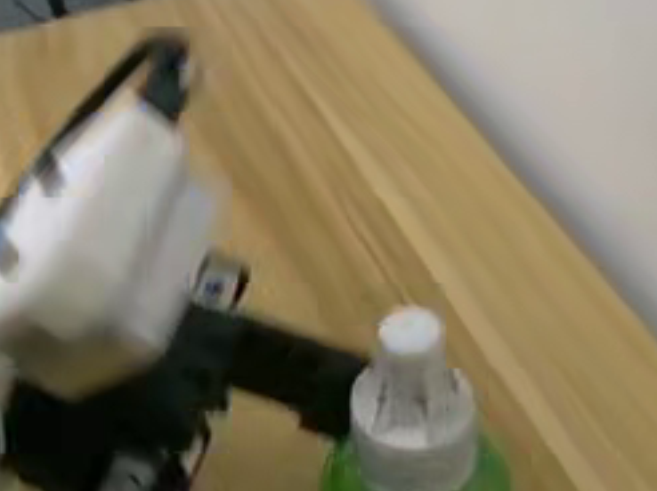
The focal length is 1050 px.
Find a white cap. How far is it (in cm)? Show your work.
Position in the image: (415, 406)
Endpoints: (351, 404), (474, 404)
Span in pixels = 474 - 351 = 123 px
Physical span ≈ 3.0 cm
Distance = focal length * physical span / span in pixels = 1050 * 3.0 / 123 = 25.6 cm
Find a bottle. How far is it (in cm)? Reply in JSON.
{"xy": [420, 486], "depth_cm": 26.2}
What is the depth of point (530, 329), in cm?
36.2
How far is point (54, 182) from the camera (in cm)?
20.1
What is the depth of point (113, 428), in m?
0.249
